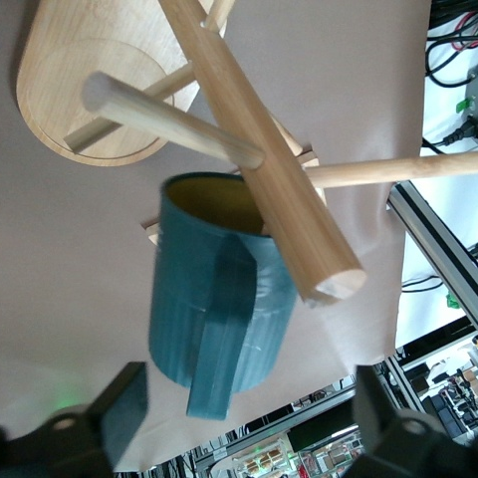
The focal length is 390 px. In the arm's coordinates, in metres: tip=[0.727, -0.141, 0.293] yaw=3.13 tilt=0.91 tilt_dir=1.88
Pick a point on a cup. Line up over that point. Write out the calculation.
Cup: pixel (215, 293)
Where the gripper would land: (236, 347)
Error right in the image ≈ -0.002 m
Error up in the image ≈ 0.042 m
Image right, in the arm's axes = (cos(yaw), sin(yaw)) = (cos(3.13), sin(3.13)) = (-1.000, 0.012)
Image up, in the arm's axes = (-sin(yaw), cos(yaw)) = (-0.012, -1.000)
Move = error right · image right + error up · image up = -0.002 · (-1.000, 0.012) + 0.042 · (-0.012, -1.000) = (0.001, -0.042) m
New position = tip + move = (0.727, -0.141) + (0.001, -0.042) = (0.728, -0.183) m
Length of the move = √(0.001² + (-0.042)²) = 0.042 m
Lined up already (within 0.02 m)? 0.042 ≥ 0.02, so no
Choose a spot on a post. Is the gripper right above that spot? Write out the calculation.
Post: pixel (288, 199)
Where the gripper would land: (236, 347)
Error right in the image ≈ 0.033 m
Error up in the image ≈ 0.062 m
Image right, in the arm's axes = (cos(yaw), sin(yaw)) = (cos(3.13), sin(3.13)) = (-1.000, 0.012)
Image up, in the arm's axes = (-sin(yaw), cos(yaw)) = (-0.012, -1.000)
Move = error right · image right + error up · image up = 0.033 · (-1.000, 0.012) + 0.062 · (-0.012, -1.000) = (-0.034, -0.062) m
New position = tip + move = (0.727, -0.141) + (-0.034, -0.062) = (0.693, -0.203) m
Length of the move = √((-0.034)² + (-0.062)²) = 0.071 m
Lined up (within 0.02 m)? 0.071 ≥ 0.02, so no
